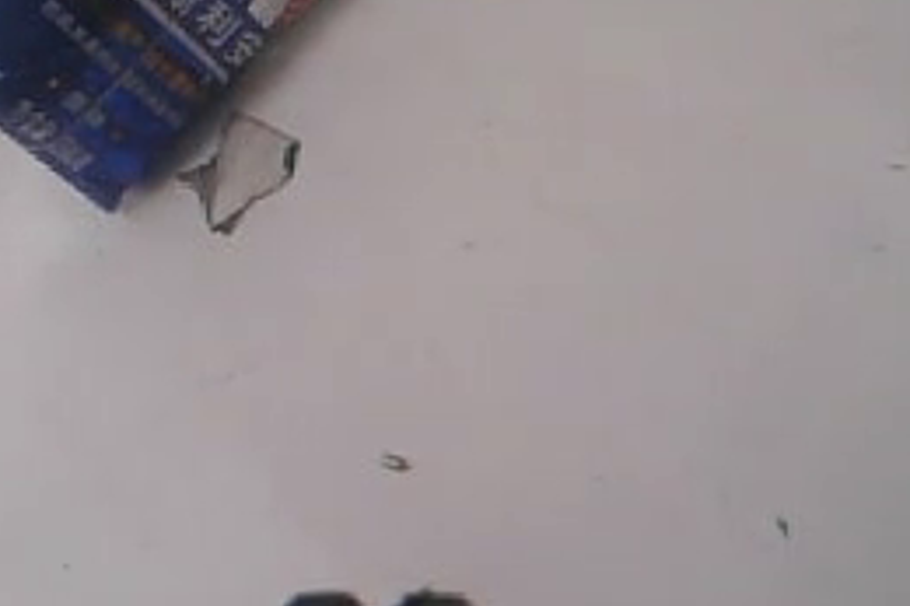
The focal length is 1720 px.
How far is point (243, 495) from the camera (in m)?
0.266
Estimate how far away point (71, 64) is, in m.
0.282
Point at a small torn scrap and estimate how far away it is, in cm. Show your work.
Pixel: (257, 162)
Opposite edges: (204, 214), (278, 130)
Apparent span = √((278 − 204)² + (214 − 130)²) = 112 px
Physical span ≈ 2.0 cm
Distance = focal length × physical span / apparent span = 1720 × 2.0 / 112 = 30.7 cm
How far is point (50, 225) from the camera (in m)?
0.319
